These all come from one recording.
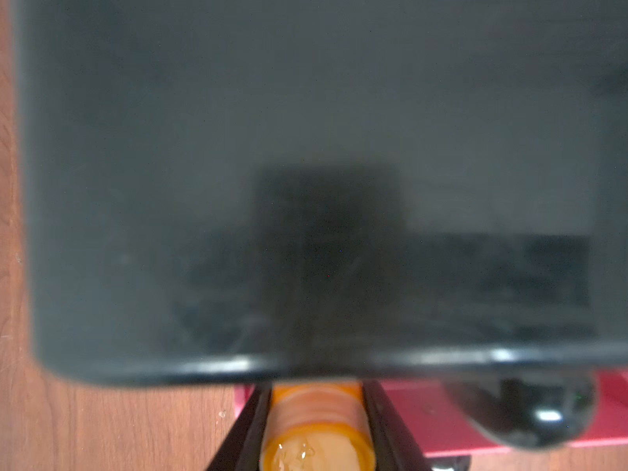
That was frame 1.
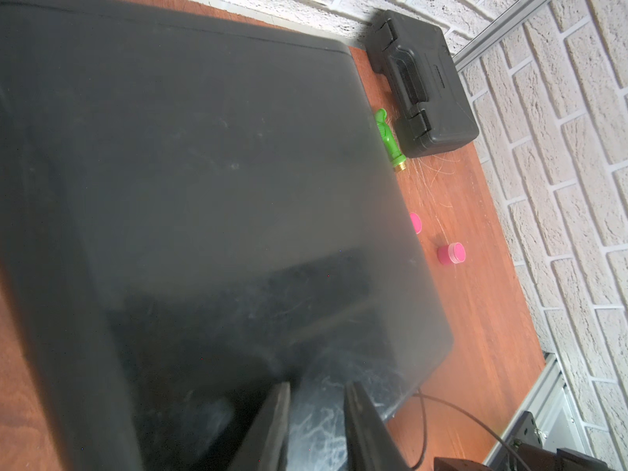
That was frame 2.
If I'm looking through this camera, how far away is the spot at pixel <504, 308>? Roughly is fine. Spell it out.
Five hundred thirty-nine millimetres.
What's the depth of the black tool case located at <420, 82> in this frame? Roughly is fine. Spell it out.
Four hundred sixty-one millimetres.
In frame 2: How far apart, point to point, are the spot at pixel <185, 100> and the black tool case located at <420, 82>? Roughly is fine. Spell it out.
Four hundred seventy-one millimetres.
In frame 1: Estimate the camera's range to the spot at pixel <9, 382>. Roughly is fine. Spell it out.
Two hundred thirty-three millimetres.
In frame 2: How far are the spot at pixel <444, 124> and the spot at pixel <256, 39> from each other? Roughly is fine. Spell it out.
Four hundred twenty-three millimetres.
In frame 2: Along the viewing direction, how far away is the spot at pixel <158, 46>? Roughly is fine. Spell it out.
One hundred seven millimetres.
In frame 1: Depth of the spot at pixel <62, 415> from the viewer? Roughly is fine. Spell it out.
Two hundred thirty millimetres.
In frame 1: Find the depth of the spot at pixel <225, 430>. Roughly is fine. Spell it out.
Two hundred twenty-one millimetres.
